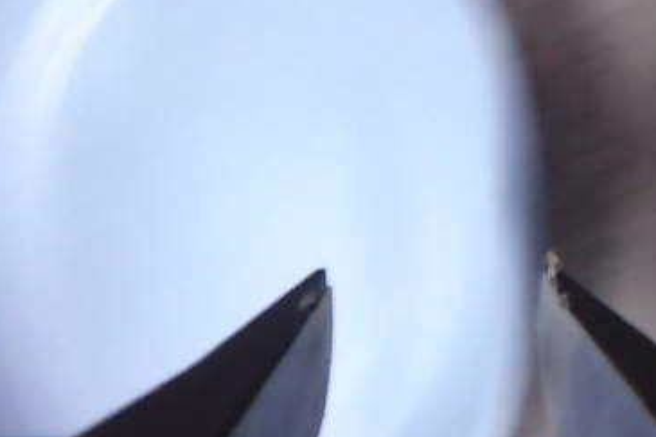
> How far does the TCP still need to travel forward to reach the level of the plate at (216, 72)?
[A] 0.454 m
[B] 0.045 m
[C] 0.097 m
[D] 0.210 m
[C]
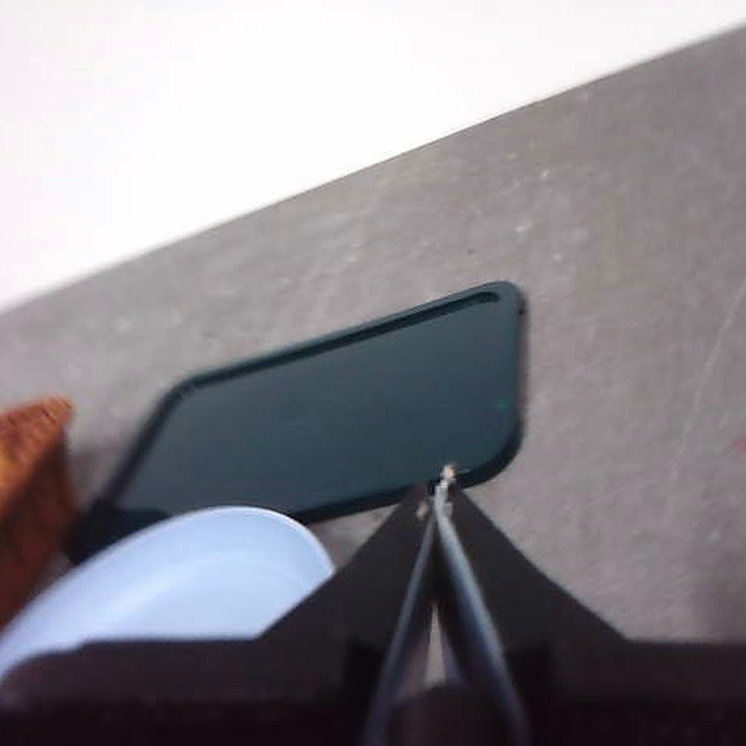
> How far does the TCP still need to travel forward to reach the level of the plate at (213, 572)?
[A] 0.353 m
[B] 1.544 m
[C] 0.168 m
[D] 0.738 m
[C]
